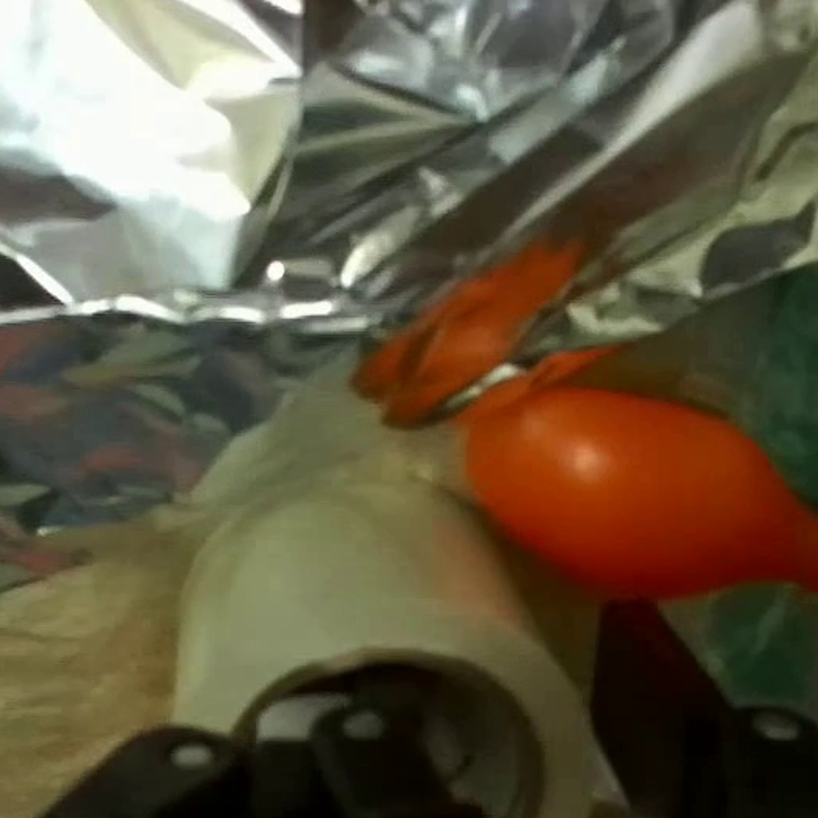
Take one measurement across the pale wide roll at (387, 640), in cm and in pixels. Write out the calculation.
True size ≈ 6.5 cm
Opposite edges: (198, 555), (590, 732)
Size in the image = √((590 − 198)² + (732 − 555)²) = 430 px
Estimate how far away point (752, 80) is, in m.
0.137
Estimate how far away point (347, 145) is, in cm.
14.3
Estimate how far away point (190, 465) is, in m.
0.154
